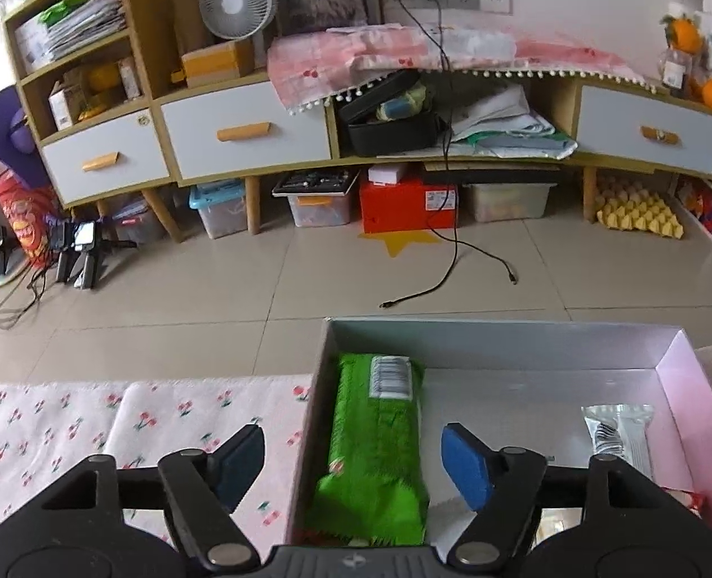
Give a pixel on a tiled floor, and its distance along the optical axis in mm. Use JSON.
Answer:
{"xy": [244, 290], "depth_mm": 893}

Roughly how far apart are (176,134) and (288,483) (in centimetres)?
86.0

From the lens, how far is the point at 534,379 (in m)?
0.26

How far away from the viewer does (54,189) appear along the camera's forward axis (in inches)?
39.57

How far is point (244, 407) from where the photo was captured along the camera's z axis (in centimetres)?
26.1

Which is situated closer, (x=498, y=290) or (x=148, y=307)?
(x=498, y=290)

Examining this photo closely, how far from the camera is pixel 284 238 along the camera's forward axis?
1.03 metres

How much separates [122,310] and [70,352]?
164 mm

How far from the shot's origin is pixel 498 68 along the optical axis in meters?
0.73

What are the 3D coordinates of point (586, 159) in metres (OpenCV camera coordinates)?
(0.529, -0.313, 0.836)

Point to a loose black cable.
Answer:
(441, 283)

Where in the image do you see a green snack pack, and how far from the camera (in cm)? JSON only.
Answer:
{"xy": [376, 447], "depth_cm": 18.1}

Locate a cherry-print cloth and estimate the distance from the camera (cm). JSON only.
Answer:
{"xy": [75, 419], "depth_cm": 26.0}

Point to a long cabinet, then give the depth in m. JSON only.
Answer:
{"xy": [244, 132], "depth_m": 0.835}

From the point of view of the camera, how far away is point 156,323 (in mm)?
845

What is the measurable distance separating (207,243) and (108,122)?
1.369ft

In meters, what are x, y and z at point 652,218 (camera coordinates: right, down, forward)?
(0.814, -0.219, 0.937)

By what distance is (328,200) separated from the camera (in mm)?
981

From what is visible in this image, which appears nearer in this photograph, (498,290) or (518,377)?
(518,377)

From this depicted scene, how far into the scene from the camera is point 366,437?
0.19 metres

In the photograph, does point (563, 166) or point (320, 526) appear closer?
point (320, 526)

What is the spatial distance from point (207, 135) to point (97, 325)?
507 millimetres

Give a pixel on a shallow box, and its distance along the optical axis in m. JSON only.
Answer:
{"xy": [497, 327], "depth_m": 0.246}
